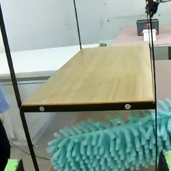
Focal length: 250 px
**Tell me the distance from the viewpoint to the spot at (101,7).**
The spot at (101,7) has a depth from the camera of 351.3 centimetres.

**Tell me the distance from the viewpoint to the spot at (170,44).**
The spot at (170,44) has a depth from the camera of 177.3 centimetres.

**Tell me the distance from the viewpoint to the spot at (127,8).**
The spot at (127,8) has a depth from the camera of 344.3 centimetres.

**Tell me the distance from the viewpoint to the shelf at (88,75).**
The shelf at (88,75) has a depth from the camera of 46.9 centimetres.

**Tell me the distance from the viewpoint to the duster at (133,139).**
The duster at (133,139) has a depth from the camera of 36.5 centimetres.

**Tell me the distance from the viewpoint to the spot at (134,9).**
The spot at (134,9) has a depth from the camera of 342.8 centimetres.

